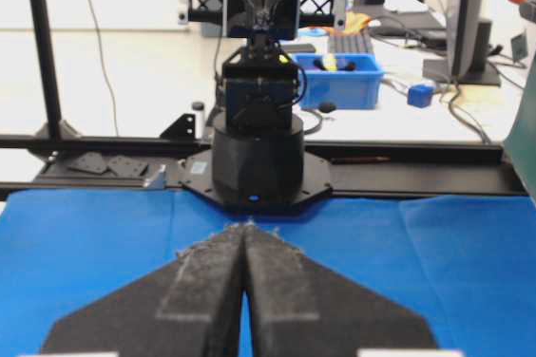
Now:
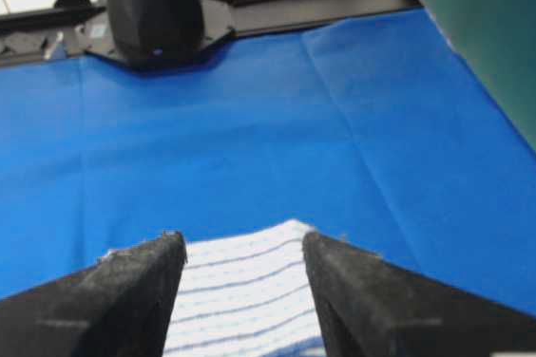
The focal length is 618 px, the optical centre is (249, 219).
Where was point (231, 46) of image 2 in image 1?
[326, 203]
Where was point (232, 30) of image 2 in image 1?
[330, 188]
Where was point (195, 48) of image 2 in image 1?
[291, 200]
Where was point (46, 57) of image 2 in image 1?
[144, 185]
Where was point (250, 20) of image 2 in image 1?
[347, 180]
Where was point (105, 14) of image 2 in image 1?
[209, 153]
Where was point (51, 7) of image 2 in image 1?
[158, 137]
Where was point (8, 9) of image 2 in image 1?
[117, 133]
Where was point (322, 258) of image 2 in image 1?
on the gripper
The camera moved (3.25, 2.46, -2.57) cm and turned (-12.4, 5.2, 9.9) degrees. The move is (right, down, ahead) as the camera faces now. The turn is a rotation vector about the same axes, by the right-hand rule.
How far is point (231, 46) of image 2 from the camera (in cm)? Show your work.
Same point in image 1: (326, 203)
Lens distortion: small
Without the rotation = (326, 203) rotated by (12.4, -5.2, -9.9) degrees = (255, 59)
Shift in x = 255 − 231 = 24 px
Pixels from centre = 255 − 249 = 6 px
Depth = (focal length × move right − pixels from centre × move ahead) ÷ shift = (618 × 3.25 − 6 × (-2.57)) ÷ 24 = (2008.5 − (-15.42)) ÷ 24 = 2023.92 ÷ 24 = 84.3 cm
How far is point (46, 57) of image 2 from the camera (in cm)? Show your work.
Same point in image 1: (144, 185)
Lens distortion: small
Without the rotation = (144, 185) rotated by (12.4, -5.2, -9.9) degrees = (64, 70)
Shift in x = 64 − 46 = 18 px
Pixels from centre = 64 − 249 = -185 px
Depth = (focal length × move right − pixels from centre × move ahead) ÷ shift = (618 × 3.25 − (-185) × (-2.57)) ÷ 18 = (2008.5 − 475.45) ÷ 18 = 1533.05 ÷ 18 = 85.2 cm
